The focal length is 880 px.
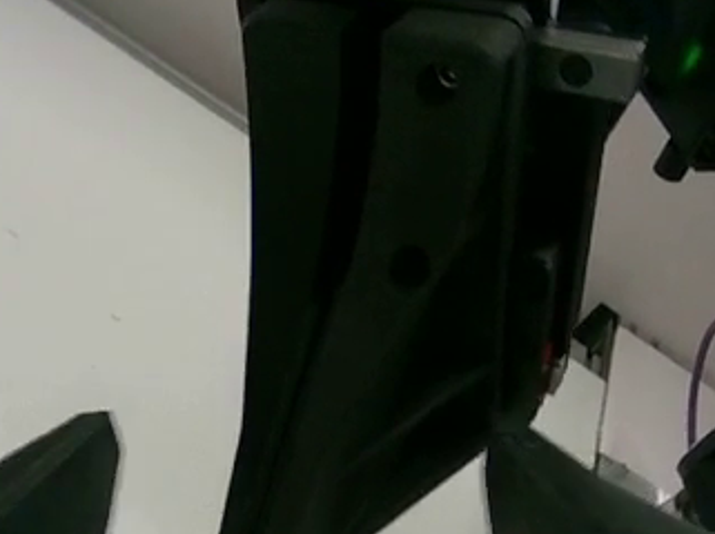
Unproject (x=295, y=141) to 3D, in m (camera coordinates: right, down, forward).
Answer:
(-0.012, -0.024, 0.168)

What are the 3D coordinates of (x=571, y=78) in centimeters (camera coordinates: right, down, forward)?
(3.9, -3.4, 16.2)

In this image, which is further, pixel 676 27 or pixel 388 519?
pixel 676 27

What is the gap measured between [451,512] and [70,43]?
1.738 feet

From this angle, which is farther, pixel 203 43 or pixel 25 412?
pixel 203 43

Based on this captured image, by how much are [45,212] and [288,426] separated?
1.691 ft

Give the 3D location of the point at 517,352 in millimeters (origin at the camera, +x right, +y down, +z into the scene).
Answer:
(35, 19, 192)

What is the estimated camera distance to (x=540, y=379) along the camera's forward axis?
198 mm

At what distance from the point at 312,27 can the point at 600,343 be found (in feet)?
2.56

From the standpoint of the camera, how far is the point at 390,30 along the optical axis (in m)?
0.15

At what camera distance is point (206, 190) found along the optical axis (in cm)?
74.5

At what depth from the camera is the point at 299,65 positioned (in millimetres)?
163

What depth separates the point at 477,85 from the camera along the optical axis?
0.489 feet

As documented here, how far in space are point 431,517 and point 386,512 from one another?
442mm

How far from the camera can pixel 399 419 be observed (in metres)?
0.18

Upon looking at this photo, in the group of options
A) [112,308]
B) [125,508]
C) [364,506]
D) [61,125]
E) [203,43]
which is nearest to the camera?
[364,506]

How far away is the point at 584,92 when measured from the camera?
0.16 meters

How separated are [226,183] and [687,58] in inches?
21.82

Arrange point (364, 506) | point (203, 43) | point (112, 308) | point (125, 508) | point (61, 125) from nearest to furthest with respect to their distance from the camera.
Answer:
point (364, 506) < point (125, 508) < point (112, 308) < point (61, 125) < point (203, 43)

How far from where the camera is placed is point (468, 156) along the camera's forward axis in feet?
0.51

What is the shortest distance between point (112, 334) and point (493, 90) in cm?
48.3

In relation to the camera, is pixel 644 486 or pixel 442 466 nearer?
pixel 442 466

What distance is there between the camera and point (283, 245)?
17.3 centimetres
